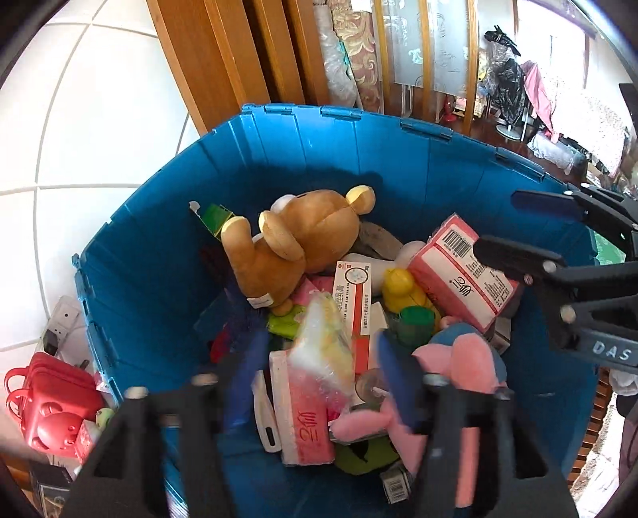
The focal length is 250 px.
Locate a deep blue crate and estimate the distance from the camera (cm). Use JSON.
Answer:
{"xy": [168, 255], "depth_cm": 37.2}

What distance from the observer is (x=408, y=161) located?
27.3cm

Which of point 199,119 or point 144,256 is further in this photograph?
point 199,119

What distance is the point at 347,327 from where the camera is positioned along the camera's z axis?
0.220m

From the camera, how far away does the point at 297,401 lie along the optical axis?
0.195 m

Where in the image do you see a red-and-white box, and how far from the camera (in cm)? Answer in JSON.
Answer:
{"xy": [355, 295], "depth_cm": 24.9}

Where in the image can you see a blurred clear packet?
[323,339]

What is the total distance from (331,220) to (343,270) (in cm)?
5.7

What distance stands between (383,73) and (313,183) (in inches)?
38.34

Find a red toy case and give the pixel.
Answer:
(52, 403)

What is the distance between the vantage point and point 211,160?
14.80 inches

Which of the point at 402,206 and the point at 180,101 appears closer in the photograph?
the point at 402,206

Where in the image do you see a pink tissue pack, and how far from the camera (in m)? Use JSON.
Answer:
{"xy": [307, 434], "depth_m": 0.181}

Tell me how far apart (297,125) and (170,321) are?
0.385m

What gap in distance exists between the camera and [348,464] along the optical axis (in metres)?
0.211

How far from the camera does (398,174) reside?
0.297 metres

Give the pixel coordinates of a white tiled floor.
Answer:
(80,140)

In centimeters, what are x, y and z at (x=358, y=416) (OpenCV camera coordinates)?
(2.4, 8.6, 12.2)

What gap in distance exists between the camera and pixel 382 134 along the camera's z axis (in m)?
0.266

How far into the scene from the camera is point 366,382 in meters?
0.183

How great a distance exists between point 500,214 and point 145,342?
44.0cm

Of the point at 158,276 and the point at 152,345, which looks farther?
the point at 158,276

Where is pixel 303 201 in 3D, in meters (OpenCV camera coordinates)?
(-0.016, -0.076, 0.270)
